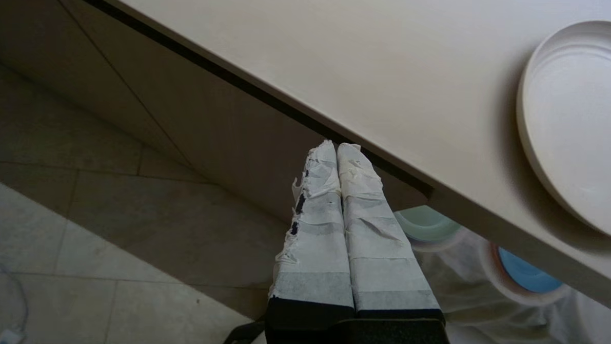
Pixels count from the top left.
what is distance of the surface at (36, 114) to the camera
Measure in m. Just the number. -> 1.100
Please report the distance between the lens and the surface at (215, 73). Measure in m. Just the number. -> 0.297
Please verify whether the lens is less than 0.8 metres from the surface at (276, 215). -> No.
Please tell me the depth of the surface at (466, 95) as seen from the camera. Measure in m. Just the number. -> 0.284
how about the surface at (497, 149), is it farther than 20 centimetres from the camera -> Yes.
